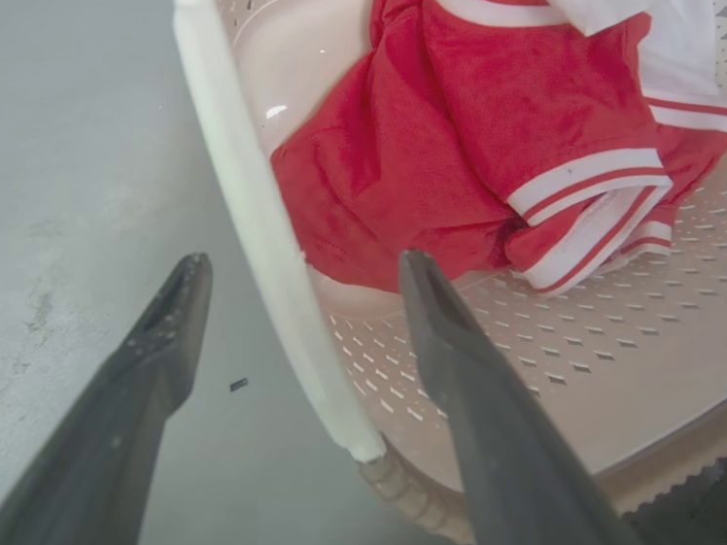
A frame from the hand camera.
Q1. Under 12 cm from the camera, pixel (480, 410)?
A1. yes

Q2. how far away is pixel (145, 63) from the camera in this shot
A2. ~23.6 cm

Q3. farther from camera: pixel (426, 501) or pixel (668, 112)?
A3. pixel (668, 112)

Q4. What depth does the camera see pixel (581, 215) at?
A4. ~24.3 cm

